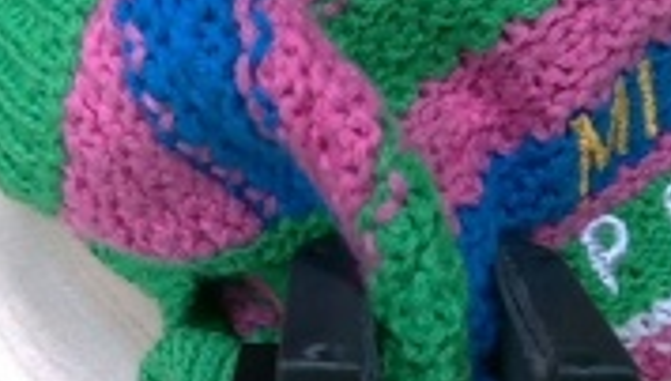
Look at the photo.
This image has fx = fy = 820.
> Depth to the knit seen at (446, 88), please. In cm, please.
Roughly 9.4 centimetres from the viewpoint.
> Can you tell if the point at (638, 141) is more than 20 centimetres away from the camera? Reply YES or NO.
NO
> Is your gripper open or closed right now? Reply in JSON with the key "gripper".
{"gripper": "open"}
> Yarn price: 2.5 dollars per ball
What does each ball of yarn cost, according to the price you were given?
Each ball of yarn costs 2.5 dollars.
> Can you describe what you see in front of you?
I see a chunky knitted item in green, pink and blue, with a thick strip of it passing between my two black gripper fingers. There is stitched lettering in yellow and white on the right side, and a pale surface shows at the lower left.
